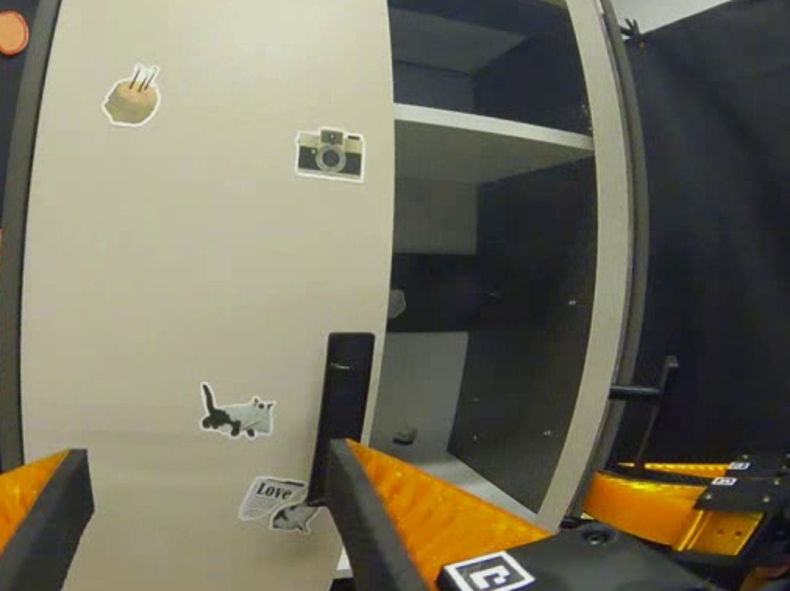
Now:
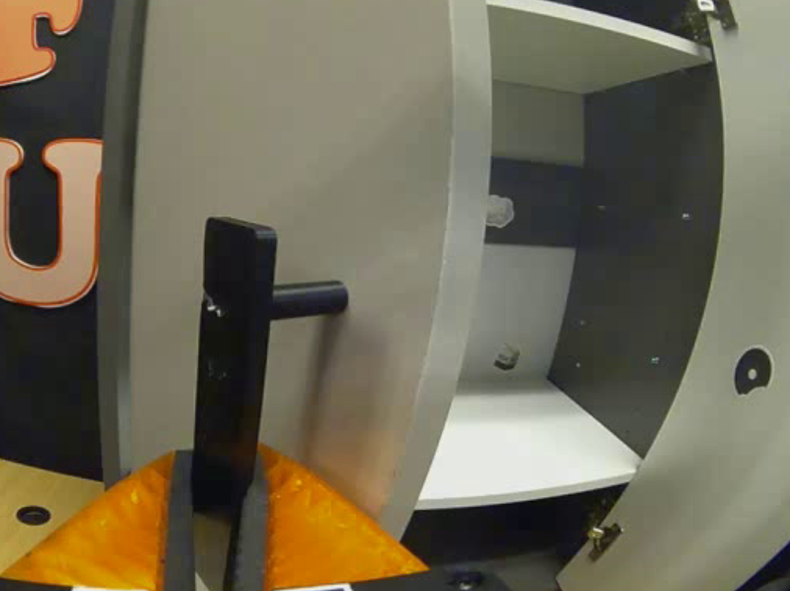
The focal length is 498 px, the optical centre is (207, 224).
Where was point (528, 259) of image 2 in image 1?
[422, 345]
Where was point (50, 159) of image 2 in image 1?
out of view
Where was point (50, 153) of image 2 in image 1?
out of view
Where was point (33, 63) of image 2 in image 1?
out of view
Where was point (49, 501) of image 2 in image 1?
out of view
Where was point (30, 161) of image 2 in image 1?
out of view
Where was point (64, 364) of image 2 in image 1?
out of view
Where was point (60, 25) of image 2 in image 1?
out of view
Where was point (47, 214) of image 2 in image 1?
out of view
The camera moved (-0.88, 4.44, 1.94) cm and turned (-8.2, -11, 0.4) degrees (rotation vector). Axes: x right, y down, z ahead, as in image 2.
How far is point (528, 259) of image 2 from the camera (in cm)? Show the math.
Same point in image 1: (422, 345)
Lens distortion: too large to triangulate
Estimated depth ≈ 54.4 cm
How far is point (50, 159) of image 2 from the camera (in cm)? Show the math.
Same point in image 1: out of view, so can't triangulate
Estimated depth ≈ 75.5 cm
